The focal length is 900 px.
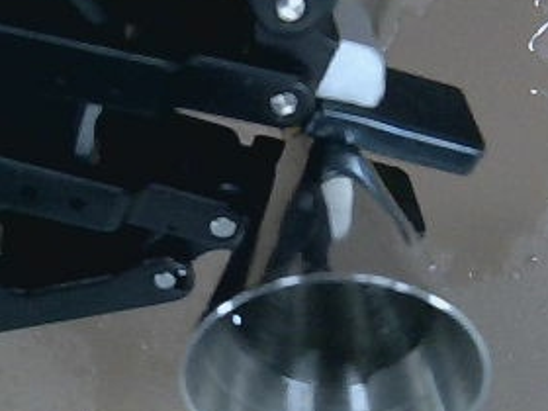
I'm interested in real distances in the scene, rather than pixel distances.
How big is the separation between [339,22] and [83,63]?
49mm

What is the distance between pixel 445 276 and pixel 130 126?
9.37 inches

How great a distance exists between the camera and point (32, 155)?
166 mm

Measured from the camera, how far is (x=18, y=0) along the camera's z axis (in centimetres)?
14.8

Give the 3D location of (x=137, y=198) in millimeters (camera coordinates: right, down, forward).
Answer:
(-27, -1, 179)

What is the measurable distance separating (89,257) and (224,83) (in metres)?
0.058

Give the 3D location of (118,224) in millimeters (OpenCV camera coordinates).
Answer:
(-31, 4, 180)

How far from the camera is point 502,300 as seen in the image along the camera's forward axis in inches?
15.66

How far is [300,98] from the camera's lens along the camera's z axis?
0.168 m

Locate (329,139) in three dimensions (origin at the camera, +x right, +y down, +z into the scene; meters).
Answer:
(0.011, -0.012, 0.176)

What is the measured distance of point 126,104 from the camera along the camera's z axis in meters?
0.160

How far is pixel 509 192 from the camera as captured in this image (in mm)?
374

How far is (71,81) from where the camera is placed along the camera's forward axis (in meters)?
0.155

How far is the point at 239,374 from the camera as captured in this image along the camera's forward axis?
15.5cm

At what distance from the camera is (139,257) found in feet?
0.643

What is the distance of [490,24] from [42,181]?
0.222 meters
